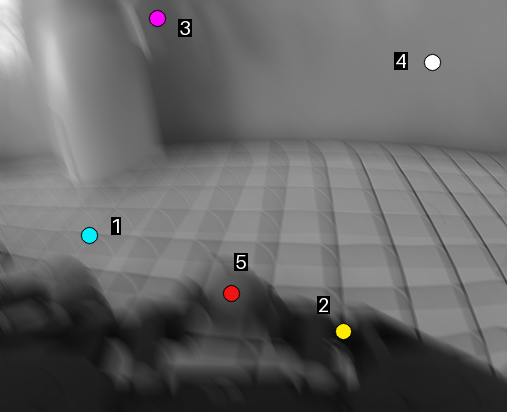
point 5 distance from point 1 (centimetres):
18.7
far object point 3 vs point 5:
point 3
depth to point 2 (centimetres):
8.7
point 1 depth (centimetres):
25.1
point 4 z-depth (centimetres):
31.6
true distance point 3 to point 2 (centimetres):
42.5
